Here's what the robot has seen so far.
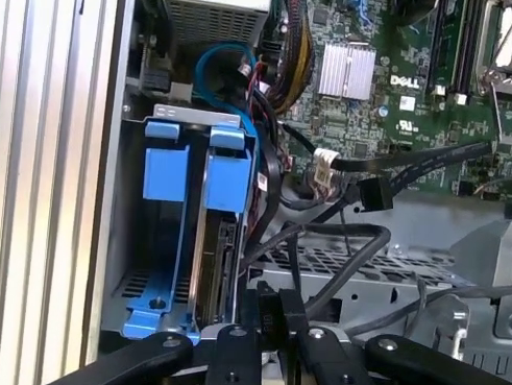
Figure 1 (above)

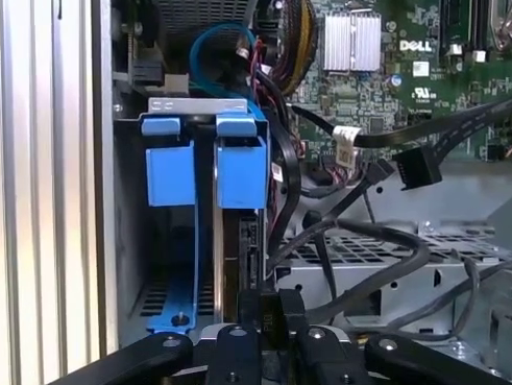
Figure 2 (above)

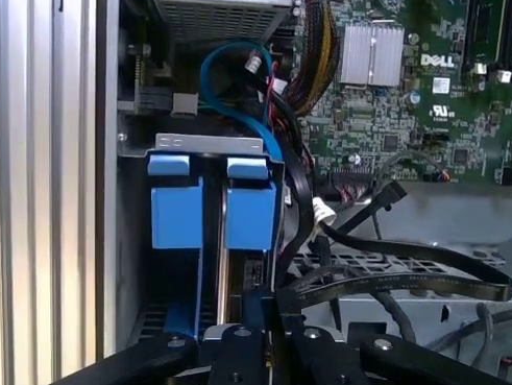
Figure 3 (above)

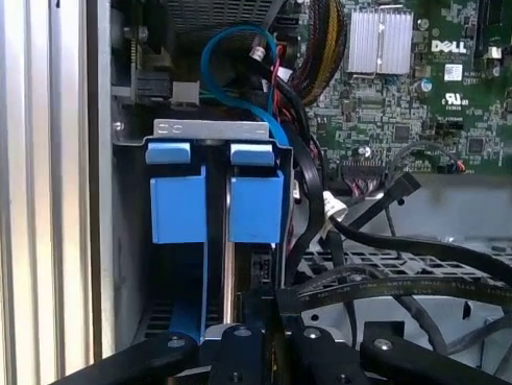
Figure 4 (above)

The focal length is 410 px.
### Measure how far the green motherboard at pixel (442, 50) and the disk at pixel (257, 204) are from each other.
21.7 cm.

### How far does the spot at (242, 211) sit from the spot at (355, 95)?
17.2 cm.

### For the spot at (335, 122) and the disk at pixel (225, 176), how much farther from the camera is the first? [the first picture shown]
14.4 cm.

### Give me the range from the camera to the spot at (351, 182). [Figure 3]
31.4 cm.

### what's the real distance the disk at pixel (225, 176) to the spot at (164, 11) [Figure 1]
9.2 cm.

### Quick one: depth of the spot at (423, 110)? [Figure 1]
36.1 cm.

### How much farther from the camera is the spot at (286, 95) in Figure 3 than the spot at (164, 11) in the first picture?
3.6 cm.

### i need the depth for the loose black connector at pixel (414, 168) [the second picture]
14.8 cm.

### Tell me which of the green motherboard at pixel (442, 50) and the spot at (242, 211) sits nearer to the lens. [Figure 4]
The spot at (242, 211).

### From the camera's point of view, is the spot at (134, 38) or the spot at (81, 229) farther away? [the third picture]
The spot at (81, 229).

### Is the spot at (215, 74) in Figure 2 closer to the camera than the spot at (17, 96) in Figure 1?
Yes.

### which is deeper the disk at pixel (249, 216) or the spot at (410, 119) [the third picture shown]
The spot at (410, 119).

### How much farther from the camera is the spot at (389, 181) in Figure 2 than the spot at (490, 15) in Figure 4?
6.5 cm.

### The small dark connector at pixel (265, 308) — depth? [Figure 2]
15.8 cm.

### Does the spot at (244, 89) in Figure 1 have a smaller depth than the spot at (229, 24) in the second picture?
No.

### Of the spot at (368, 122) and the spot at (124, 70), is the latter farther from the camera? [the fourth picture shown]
No.

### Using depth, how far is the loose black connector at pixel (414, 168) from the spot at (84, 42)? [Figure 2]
28.1 cm.

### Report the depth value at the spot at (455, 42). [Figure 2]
31.1 cm.

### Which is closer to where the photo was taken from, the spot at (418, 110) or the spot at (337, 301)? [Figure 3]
The spot at (337, 301).

